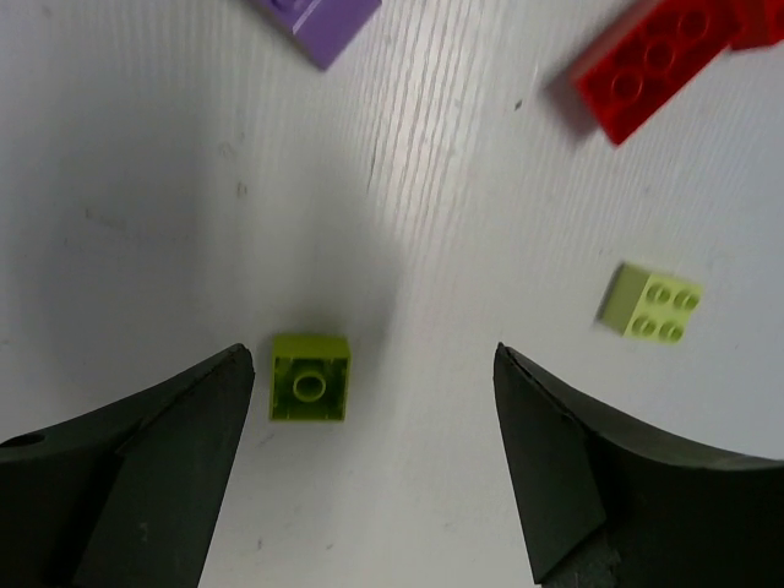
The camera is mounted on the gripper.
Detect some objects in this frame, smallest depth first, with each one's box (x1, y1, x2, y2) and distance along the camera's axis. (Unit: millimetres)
red toy block: [572, 0, 742, 145], 177 mm
green toy block: [270, 334, 350, 421], 206 mm
green toy block: [600, 263, 702, 344], 219 mm

